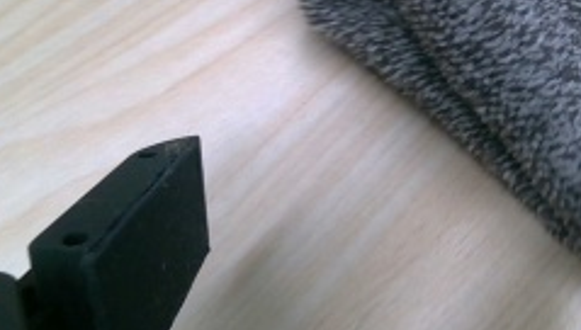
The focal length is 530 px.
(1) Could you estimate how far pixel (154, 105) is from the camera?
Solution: It's about 14 centimetres away.
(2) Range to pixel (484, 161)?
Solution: Roughly 12 centimetres from the viewpoint.
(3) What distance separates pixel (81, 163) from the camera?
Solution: Depth: 13 centimetres.
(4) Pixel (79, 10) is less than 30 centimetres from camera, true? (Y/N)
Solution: Y
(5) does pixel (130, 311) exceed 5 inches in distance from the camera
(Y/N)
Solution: N
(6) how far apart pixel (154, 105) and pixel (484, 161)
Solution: They're about 8 centimetres apart.
